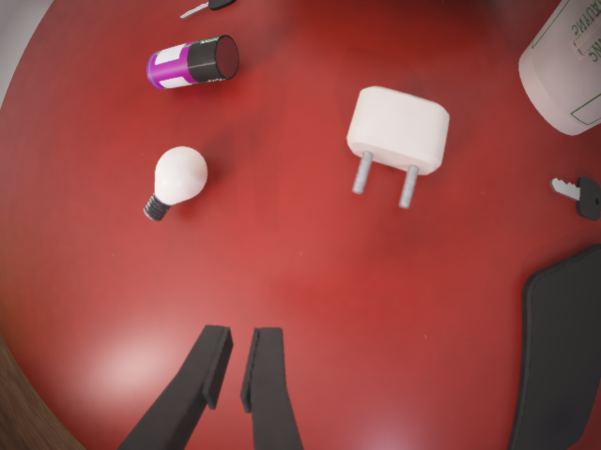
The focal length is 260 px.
Let me check the distance from the battery at (193, 63) to the bulb at (176, 180). [mm] No need to be exact.
Roughly 63 millimetres in a straight line.
Which has the lower depth value, the plug at (397, 136) or the battery at (193, 63)?
Looks like the plug.
distance from the plug at (397, 136) to the key at (581, 196) (mm)? No need to be exact.
Roughly 115 millimetres.
Less than 200 millimetres between the lens and the bulb at (176, 180)? Write 1 for yes and 0 for no.
1
Is the key at (581, 196) nearer to the camera than point (139, 142), or the other way round?
Should be the key at (581, 196).
How much depth separates point (437, 151) from point (14, 287) (mm)? No need to be exact.
Close to 128 millimetres.
How far away from the viewer does the phone at (548, 348) sit (mm)? No need to be exact.
Depth: 77 millimetres.
